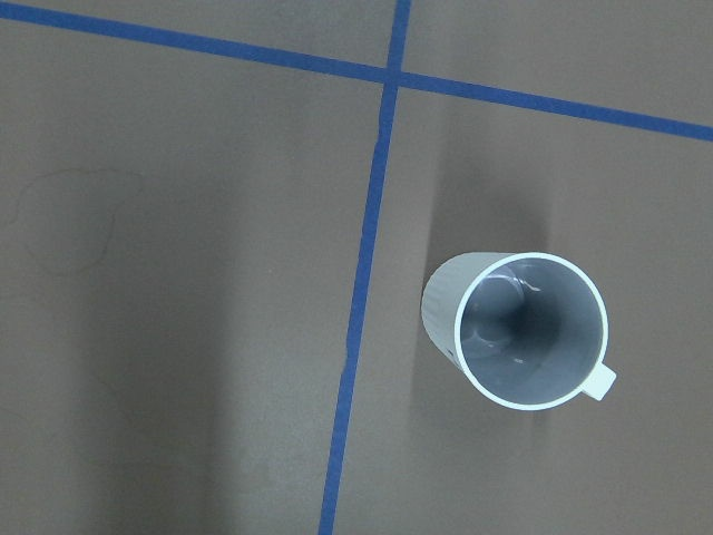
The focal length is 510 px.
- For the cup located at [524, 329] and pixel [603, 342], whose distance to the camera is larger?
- The cup located at [524, 329]
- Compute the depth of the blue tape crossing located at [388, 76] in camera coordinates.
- 34.9 centimeters
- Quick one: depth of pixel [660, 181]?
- 37.2 centimeters
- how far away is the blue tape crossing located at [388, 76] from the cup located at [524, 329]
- 19.8 centimeters
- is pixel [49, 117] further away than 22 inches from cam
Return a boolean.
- False
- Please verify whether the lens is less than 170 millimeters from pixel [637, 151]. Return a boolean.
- False
